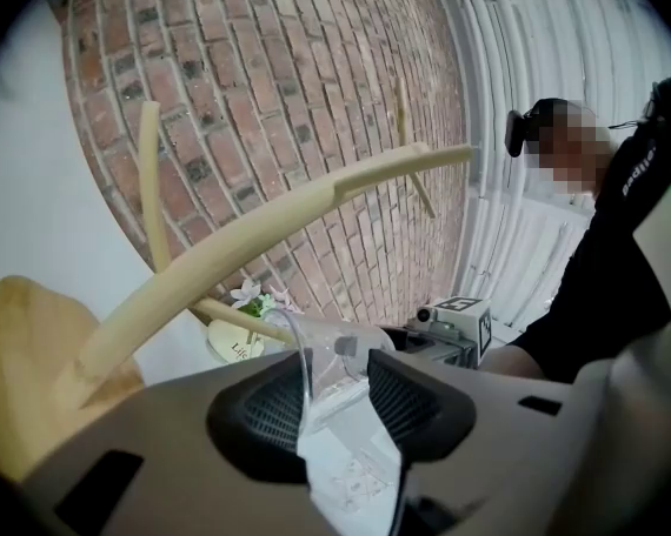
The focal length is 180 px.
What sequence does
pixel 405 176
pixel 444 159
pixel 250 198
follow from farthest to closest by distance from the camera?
pixel 405 176, pixel 250 198, pixel 444 159

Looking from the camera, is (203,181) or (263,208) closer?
(263,208)

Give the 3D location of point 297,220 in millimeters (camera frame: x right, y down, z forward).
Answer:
(-19, -24, 87)

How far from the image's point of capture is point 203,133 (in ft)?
0.750

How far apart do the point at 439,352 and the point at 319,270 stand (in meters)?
0.413

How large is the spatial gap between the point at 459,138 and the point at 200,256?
152.4 cm

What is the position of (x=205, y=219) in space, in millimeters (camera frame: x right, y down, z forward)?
(-248, -93, 291)

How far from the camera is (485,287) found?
1.646m

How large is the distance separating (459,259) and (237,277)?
84.21 inches

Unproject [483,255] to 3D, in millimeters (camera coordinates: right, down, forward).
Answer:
(1470, -125, 1455)

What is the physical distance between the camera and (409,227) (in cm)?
78.5

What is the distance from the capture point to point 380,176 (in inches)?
3.22

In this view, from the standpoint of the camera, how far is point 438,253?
121.6 cm

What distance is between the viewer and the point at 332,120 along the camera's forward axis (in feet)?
1.219

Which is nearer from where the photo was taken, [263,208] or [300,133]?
[263,208]

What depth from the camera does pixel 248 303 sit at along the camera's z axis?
0.324 m

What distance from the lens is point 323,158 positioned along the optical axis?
1.316 ft

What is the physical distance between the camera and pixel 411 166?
0.235ft

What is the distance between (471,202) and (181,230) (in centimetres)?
193.1

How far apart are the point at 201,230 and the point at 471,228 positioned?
197.7cm

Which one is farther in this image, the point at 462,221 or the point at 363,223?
the point at 462,221

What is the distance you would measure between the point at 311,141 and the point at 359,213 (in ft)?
0.849

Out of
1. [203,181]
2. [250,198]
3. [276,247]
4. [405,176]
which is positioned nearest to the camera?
[203,181]
